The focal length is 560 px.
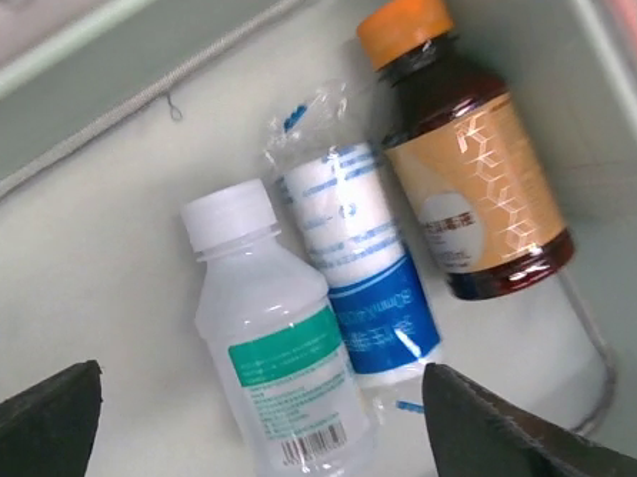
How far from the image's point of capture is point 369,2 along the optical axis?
21.1 cm

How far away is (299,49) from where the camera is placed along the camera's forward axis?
0.207m

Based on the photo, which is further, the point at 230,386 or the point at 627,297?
the point at 627,297

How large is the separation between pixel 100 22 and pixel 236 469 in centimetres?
16.5

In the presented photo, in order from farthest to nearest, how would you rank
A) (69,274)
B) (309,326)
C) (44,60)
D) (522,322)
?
(522,322) → (69,274) → (309,326) → (44,60)

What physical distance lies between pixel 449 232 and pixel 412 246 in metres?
0.031

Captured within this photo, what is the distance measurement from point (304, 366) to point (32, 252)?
0.349 feet

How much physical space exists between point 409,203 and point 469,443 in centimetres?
10.7

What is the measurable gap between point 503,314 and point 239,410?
116mm

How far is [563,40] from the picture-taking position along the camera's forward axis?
0.159 m

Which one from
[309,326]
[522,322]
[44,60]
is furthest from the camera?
[522,322]

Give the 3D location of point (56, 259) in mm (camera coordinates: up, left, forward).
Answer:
(-7, 94, 195)

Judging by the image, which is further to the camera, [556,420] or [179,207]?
[556,420]

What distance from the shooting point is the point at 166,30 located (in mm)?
153

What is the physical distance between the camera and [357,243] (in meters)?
0.182

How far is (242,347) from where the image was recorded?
6.60 inches

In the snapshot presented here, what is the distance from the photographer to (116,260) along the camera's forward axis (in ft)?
0.652

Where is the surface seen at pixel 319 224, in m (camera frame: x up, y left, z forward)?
(0.004, 0.000, 0.183)

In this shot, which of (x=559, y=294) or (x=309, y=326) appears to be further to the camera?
(x=559, y=294)

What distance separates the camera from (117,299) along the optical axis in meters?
0.200

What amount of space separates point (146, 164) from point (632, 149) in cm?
15.3

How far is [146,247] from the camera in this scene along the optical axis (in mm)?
201

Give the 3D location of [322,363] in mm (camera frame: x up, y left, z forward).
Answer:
(-39, -1, 172)
